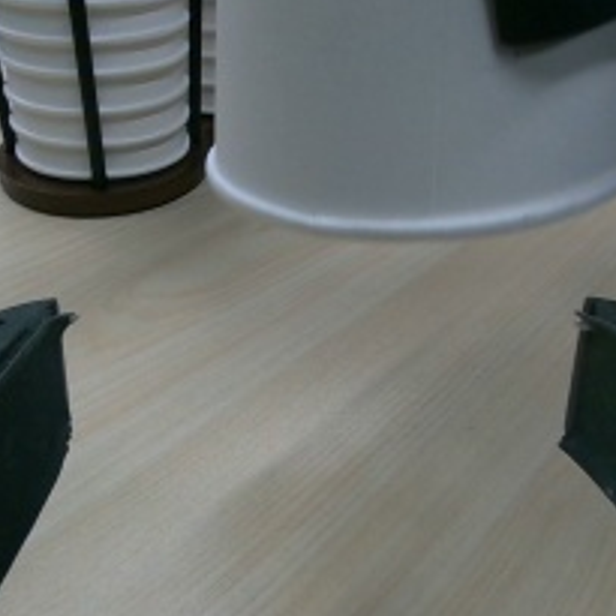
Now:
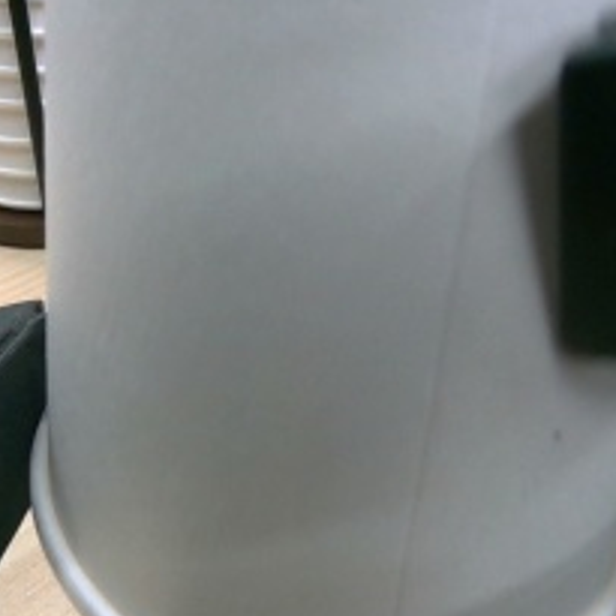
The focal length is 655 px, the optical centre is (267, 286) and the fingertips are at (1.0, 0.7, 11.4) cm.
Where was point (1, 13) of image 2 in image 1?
out of view
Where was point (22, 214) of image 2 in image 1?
[74, 184]
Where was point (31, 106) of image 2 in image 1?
[84, 75]
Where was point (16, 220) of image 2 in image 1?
[68, 190]
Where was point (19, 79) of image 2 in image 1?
[72, 49]
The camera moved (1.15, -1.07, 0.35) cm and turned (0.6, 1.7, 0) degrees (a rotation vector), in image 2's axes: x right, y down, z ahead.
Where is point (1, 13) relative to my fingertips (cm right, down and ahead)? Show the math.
In image 1: out of view, so can't triangulate
Depth ~ 24.0 cm
Right of the camera = (x - centre x) * depth / focal length = (1 - 267) * 24.0 / 655 = -9.7 cm
Down from the camera = (y - centre y) * depth / focal length = (13 - 286) * 24.0 / 655 = -10.0 cm
Offset = (right, down, depth) - fingertips = (-9.7, -10.0, 24.0) - (1.0, 0.7, 11.4) = (-10.7, -10.7, 12.6) cm
Between the fingers? no
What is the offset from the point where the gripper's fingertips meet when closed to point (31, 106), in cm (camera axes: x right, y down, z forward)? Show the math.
In image 1: (84, 75)
Lens distortion: small
Corrected for the turn = (84, 75) rotated by (-0.6, -1.7, 0) degrees = (64, 81)
Shift in x = 64 - 31 = 33 px
Pixels from centre = 64 - 267 = -203 px
Depth = (focal length * move right - pixels from centre * move ahead) / shift = (655 * 1.15 - (-203) * 0.35) / 33 = (753.25 - (-71.05)) / 33 = 824.3 / 33 = 25.0 cm
Right of the camera = (x - centre x) * depth / focal length = (31 - 267) * 25.0 / 655 = -9.0 cm
Down from the camera = (y - centre y) * depth / focal length = (106 - 286) * 25.0 / 655 = -6.9 cm
Offset = (right, down, depth) - fingertips = (-9.0, -6.9, 25.0) - (1.0, 0.7, 11.4) = (-10.0, -7.6, 13.6) cm
Between the fingers? no
